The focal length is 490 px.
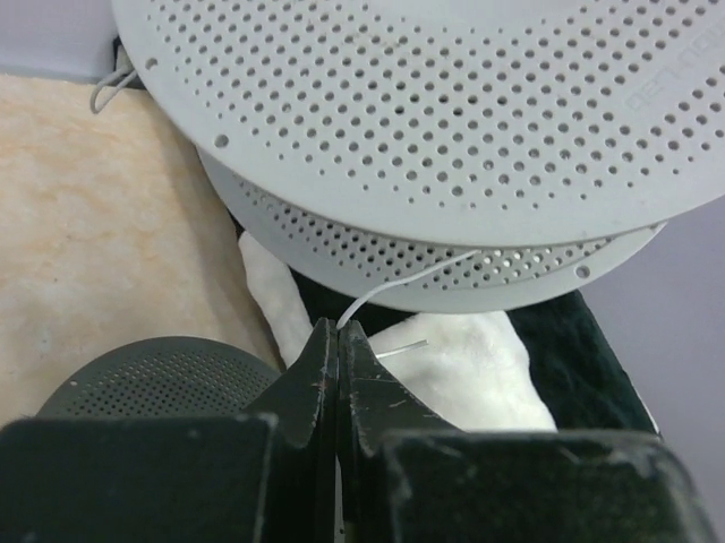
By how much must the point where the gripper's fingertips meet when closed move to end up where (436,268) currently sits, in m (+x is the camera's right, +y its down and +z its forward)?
(0.033, -0.020, 0.027)

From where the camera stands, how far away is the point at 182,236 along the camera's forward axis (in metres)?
0.473

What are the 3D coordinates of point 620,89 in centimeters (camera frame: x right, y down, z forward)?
(5.7, -4.1, 11.1)

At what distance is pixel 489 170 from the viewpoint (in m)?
0.106

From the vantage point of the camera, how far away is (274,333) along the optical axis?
417 millimetres

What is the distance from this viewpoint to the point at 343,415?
0.081 meters

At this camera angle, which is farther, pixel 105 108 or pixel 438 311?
pixel 105 108

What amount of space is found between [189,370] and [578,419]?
0.276 m

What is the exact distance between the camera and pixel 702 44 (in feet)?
0.372

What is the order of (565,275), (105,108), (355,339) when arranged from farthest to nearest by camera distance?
(105,108), (565,275), (355,339)

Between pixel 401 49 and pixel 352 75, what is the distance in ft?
0.044

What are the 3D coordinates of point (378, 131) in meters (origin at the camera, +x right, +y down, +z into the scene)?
(0.003, -0.031, 0.110)

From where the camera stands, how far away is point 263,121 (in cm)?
11.2

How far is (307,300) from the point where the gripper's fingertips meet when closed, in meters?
0.254

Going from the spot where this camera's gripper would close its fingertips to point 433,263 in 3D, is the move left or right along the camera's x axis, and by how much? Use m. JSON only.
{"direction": "right", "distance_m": 0.032}

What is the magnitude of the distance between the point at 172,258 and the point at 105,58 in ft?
0.936

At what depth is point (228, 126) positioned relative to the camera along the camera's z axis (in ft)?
0.371

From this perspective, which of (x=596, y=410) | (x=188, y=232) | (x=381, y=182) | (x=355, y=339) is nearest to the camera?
(x=381, y=182)

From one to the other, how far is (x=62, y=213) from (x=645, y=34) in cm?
43.5

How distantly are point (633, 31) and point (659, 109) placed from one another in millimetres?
21

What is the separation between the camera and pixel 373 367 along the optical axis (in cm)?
10.6

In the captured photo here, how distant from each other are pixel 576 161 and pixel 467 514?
94 mm

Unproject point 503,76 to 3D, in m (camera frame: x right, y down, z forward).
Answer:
(0.032, -0.045, 0.114)

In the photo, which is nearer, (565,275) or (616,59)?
(616,59)

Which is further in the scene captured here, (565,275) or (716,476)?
(716,476)

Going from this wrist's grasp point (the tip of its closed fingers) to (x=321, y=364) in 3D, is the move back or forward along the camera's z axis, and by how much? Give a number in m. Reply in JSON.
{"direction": "back", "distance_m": 0.043}

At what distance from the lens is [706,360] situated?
0.595 m
